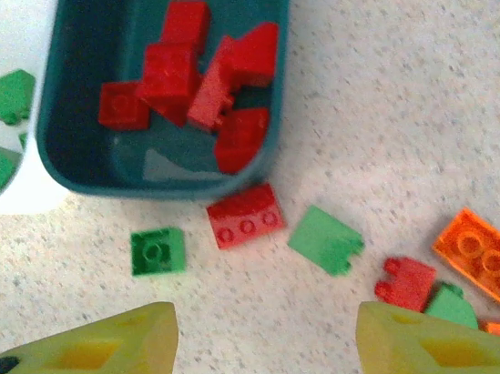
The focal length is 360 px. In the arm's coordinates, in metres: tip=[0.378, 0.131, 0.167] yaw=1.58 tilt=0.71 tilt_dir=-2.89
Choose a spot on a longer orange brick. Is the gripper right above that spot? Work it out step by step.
Longer orange brick: pixel (494, 263)
Where the gripper would land: (312, 288)
Error right in the image ≈ 0.107 m
Error up in the image ≈ 0.014 m
Image right, in the arm's axes = (cos(yaw), sin(yaw)) = (cos(1.58), sin(1.58)) = (-0.009, 1.000)
Image up, in the arm's axes = (-sin(yaw), cos(yaw)) = (-1.000, -0.009)
Move = error right · image right + error up · image up = 0.107 · (-0.009, 1.000) + 0.014 · (-1.000, -0.009) = (-0.015, 0.107) m
Target = tip + move = (0.378, 0.131) + (-0.015, 0.107) = (0.363, 0.238) m
Distance to move = √((-0.015)² + 0.107²) = 0.108 m
Lined up (within 0.02 m)? 0.108 ≥ 0.02, so no
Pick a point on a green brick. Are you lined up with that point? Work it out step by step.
Green brick: pixel (323, 238)
Where the gripper would land: (312, 288)
Error right in the image ≈ 0.009 m
Error up in the image ≈ 0.032 m
Image right, in the arm's axes = (cos(yaw), sin(yaw)) = (cos(1.58), sin(1.58)) = (-0.009, 1.000)
Image up, in the arm's axes = (-sin(yaw), cos(yaw)) = (-1.000, -0.009)
Move = error right · image right + error up · image up = 0.009 · (-0.009, 1.000) + 0.032 · (-1.000, -0.009) = (-0.032, 0.009) m
Target = tip + move = (0.378, 0.131) + (-0.032, 0.009) = (0.346, 0.140) m
Distance to move = √((-0.032)² + 0.009²) = 0.033 m
Lined up (within 0.02 m)? 0.033 ≥ 0.02, so no
